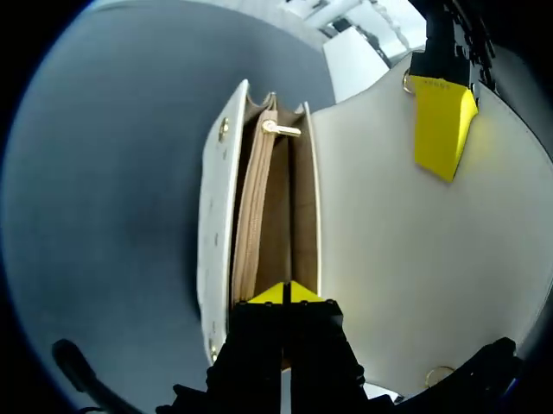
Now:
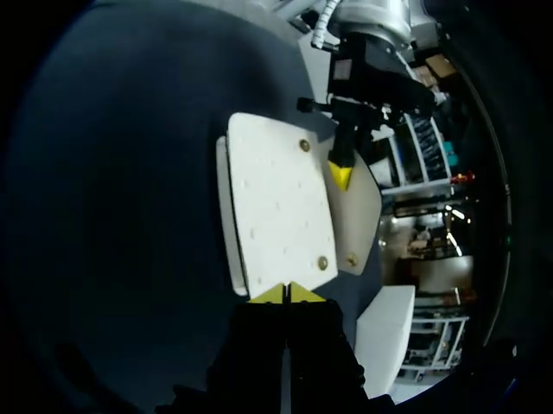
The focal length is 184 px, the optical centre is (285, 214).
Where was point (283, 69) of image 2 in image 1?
[301, 72]
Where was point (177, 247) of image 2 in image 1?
[149, 252]
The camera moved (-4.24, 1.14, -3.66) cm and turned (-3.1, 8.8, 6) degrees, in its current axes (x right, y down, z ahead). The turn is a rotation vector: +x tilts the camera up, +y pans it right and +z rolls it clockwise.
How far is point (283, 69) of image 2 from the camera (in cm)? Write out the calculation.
Match in image 1: (301, 72)
Lens distortion: too large to triangulate
Estimated depth: about 34.4 cm
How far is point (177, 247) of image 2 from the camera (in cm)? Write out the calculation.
Match in image 1: (149, 252)
Lens distortion: too large to triangulate
Estimated depth: about 15.9 cm
